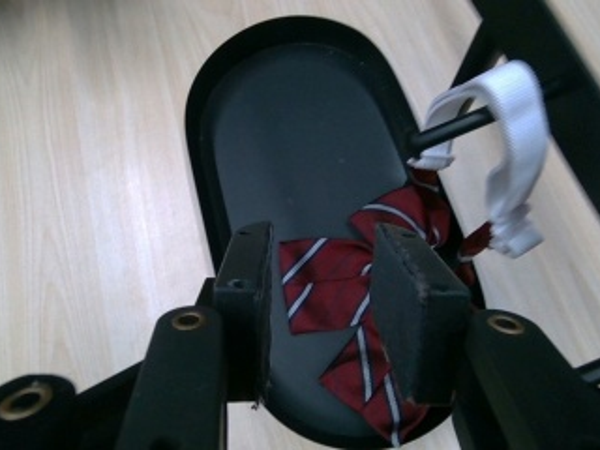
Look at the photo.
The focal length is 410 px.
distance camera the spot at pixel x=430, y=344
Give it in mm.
73
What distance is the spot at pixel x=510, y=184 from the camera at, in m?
0.117
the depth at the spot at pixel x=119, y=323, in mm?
285
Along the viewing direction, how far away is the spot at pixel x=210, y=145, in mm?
313
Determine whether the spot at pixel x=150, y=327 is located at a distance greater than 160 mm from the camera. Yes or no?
yes
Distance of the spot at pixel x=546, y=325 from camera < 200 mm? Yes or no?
no
